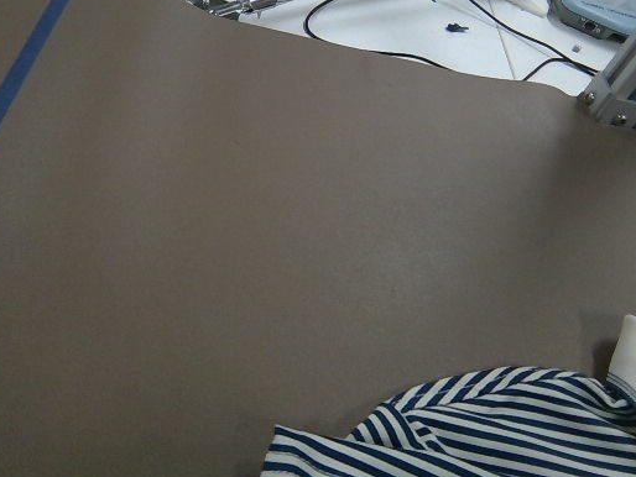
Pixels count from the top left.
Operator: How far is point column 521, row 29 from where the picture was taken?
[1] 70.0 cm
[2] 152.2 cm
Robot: 1
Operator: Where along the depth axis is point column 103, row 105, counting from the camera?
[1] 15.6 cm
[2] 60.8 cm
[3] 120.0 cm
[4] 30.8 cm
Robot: 4
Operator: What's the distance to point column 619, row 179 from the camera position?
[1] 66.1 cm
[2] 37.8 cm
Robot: 2
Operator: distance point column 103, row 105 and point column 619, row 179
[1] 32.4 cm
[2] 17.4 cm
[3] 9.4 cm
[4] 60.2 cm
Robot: 1
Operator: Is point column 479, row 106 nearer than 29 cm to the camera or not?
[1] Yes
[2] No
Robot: 2
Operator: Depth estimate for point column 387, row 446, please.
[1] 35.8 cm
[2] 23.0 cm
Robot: 2
